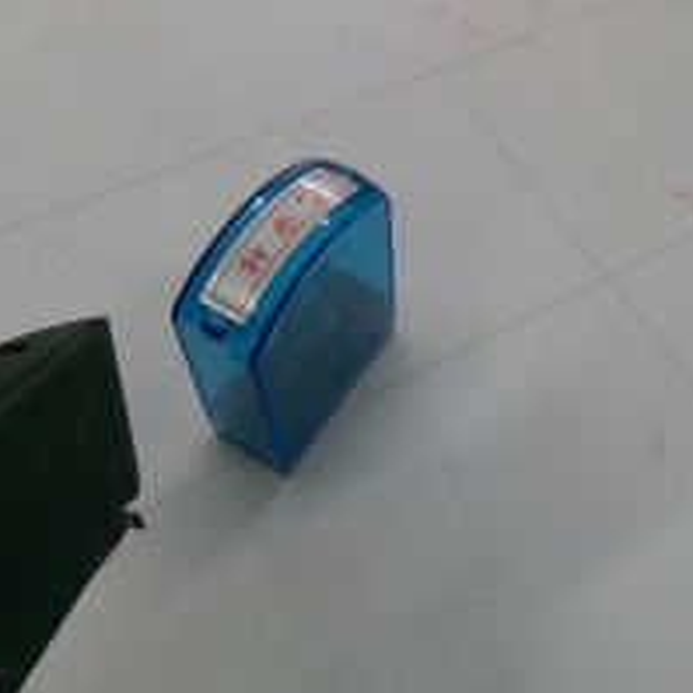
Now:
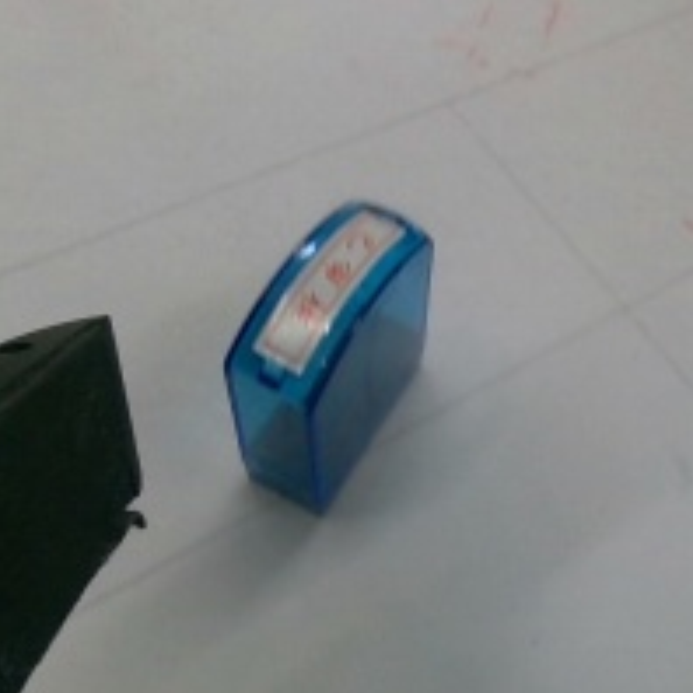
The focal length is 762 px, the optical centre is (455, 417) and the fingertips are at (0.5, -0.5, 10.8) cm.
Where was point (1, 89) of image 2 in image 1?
out of view
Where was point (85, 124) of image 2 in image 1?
[78, 91]
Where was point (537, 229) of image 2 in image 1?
[521, 196]
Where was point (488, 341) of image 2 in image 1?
[464, 307]
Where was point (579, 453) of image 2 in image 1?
[551, 420]
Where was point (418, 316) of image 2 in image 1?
[383, 277]
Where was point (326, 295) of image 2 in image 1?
[271, 248]
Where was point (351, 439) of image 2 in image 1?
[319, 400]
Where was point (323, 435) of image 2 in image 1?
[275, 390]
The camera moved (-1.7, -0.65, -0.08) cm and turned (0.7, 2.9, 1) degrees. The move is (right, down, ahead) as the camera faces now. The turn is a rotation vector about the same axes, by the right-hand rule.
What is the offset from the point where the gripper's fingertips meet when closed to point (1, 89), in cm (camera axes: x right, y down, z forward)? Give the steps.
Same point in image 1: out of view, so can't triangulate
Depth by eye ~ 22.4 cm
Right of the camera ~ -13.5 cm
Down from the camera ~ -9.8 cm
Offset = (right, down, depth) - fingertips = (-13.5, -9.8, 22.4) - (0.5, -0.5, 10.8) = (-14.0, -9.3, 11.6) cm
Between the fingers? no
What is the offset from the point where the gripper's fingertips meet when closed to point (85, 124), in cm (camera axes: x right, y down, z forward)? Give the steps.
Same point in image 1: (78, 91)
Lens distortion: small
With the camera's turn undone = (78, 91) rotated by (-0.7, -2.9, -1) degrees = (25, 100)
Disparity in x = 25 - 85 = -60 px
Pixels from centre = 25 - 455 = -430 px
Depth = (focal length * move right - pixels from centre * move ahead) / disparity = (762 * (-1.7) - (-430) * (-0.08)) / (-60) = (-1295.4 - 34.4) / (-60) = -1329.8 / (-60) = 22.2 cm
Right of the camera = (x - centre x) * depth / focal length = (85 - 455) * 22.2 / 762 = -10.8 cm
Down from the camera = (y - centre y) * depth / focal length = (124 - 417) * 22.2 / 762 = -8.5 cm
Offset = (right, down, depth) - fingertips = (-10.8, -8.5, 22.2) - (0.5, -0.5, 10.8) = (-11.3, -8.0, 11.4) cm
Between the fingers? no
